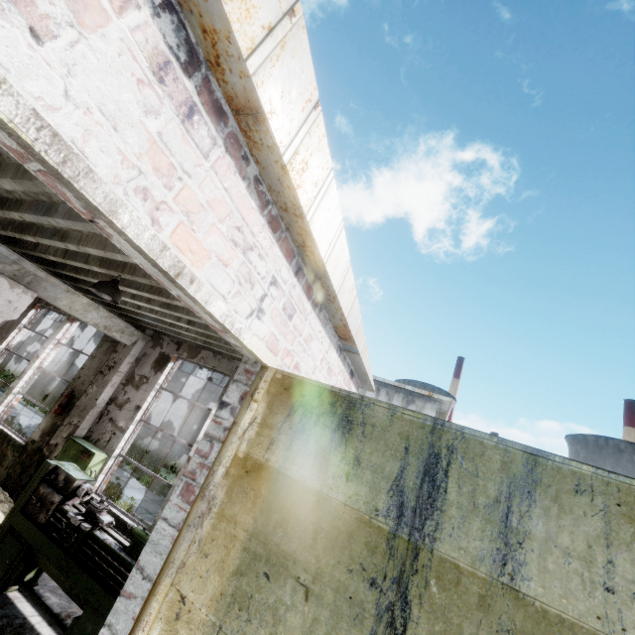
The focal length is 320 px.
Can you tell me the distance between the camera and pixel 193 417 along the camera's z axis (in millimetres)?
18000

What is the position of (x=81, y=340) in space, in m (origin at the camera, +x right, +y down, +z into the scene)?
(-17.63, 1.74, 23.75)

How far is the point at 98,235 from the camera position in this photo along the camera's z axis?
404cm

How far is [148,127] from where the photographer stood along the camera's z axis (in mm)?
1521

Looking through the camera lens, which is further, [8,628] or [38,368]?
[38,368]

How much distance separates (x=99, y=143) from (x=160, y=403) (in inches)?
808

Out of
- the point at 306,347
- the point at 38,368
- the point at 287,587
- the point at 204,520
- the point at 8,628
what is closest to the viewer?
the point at 287,587

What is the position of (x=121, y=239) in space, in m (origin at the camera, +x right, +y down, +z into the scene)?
(-1.04, -0.41, 1.68)

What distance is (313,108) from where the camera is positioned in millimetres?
2287

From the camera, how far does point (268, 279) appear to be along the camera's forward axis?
268cm

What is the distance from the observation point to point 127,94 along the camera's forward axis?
141 cm

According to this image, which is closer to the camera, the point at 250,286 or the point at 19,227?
the point at 250,286

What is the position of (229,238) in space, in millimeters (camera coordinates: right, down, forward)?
(-599, -538, 2166)

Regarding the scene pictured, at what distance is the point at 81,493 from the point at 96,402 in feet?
8.62

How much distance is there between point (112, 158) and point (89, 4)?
534 mm

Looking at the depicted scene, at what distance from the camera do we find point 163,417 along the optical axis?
60.8 feet

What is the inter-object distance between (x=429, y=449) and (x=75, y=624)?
5267mm

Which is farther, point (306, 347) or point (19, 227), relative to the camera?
point (19, 227)

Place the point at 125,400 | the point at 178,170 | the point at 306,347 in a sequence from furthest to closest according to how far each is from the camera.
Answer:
the point at 125,400 → the point at 306,347 → the point at 178,170

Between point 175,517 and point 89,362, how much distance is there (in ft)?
24.5

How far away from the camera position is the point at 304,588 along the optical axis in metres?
1.97

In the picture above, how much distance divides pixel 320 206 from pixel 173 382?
19738 mm

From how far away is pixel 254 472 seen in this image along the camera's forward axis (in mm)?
2457
